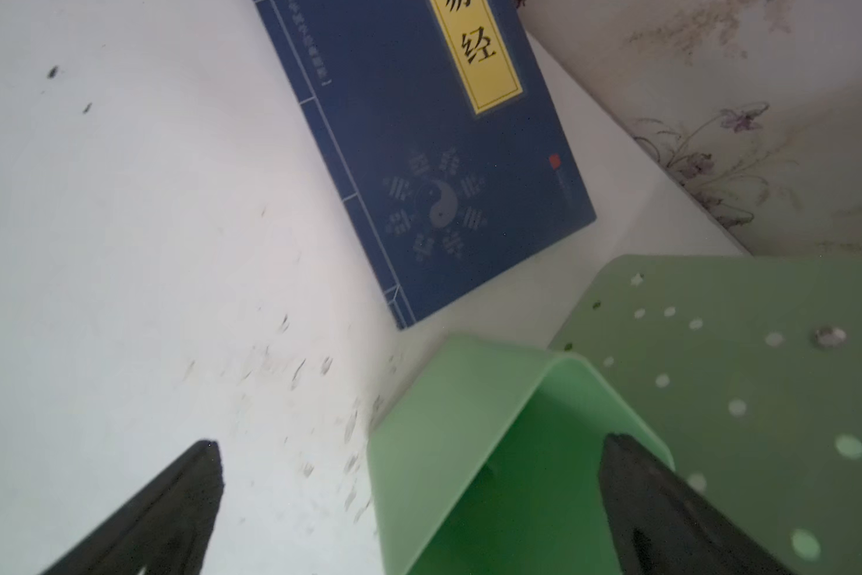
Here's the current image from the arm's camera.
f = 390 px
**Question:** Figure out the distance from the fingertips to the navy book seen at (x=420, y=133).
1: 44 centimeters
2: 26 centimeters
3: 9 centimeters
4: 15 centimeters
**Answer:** 4

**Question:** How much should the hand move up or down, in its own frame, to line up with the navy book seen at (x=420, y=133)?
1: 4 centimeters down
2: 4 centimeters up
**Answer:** 2

